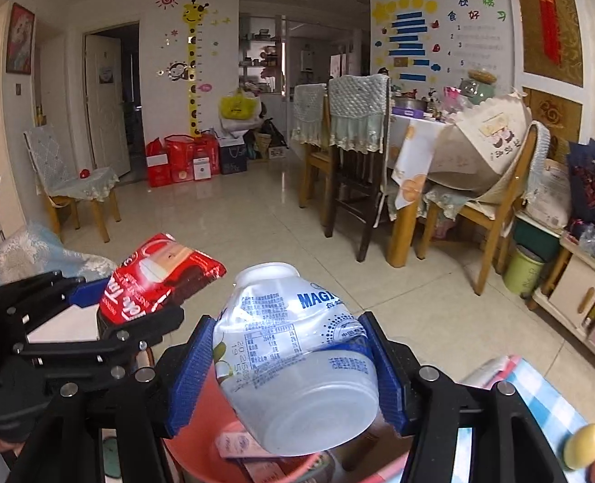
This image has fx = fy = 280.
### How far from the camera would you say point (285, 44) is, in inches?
Roughly 133.8 inches

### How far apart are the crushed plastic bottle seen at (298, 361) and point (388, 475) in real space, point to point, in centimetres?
Roughly 31.1 centimetres

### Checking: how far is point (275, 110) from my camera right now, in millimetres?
Roughly 3621 millimetres

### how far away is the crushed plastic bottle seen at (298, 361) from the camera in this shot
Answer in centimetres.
Roughly 8.9 centimetres

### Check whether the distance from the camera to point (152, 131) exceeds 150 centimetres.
Yes

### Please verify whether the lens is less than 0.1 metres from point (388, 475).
No

